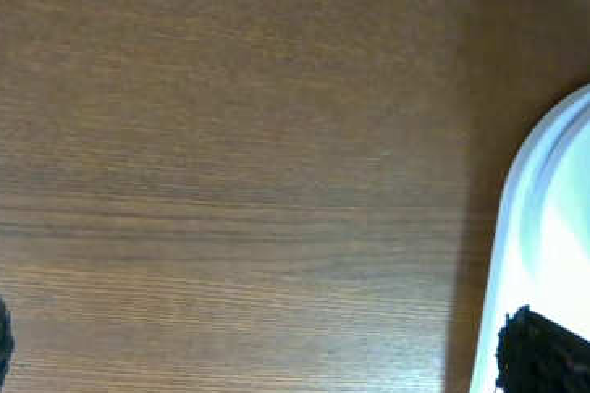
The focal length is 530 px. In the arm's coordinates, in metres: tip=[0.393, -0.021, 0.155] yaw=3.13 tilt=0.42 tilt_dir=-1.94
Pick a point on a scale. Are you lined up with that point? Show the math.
Scale: at (545, 275)
Going straight down, the gripper lands at: (210, 196)
Error right in the picture ≈ 0.160 m
Error up in the picture ≈ -0.036 m
Picture right, in the arm's axes = (cos(yaw), sin(yaw)) = (cos(3.13), sin(3.13)) = (-1.000, 0.012)
Picture up, in the arm's axes = (-sin(yaw), cos(yaw)) = (-0.012, -1.000)
Move = error right · picture right + error up · picture up = 0.160 · (-1.000, 0.012) + (-0.036) · (-0.012, -1.000) = (-0.160, 0.038) m
Goal = tip + move = (0.393, -0.021) + (-0.160, 0.038) = (0.233, 0.017) m
Length of the move = √((-0.160)² + 0.038²) = 0.164 m
Lined up (within 0.02 m)? 0.164 ≥ 0.02, so no
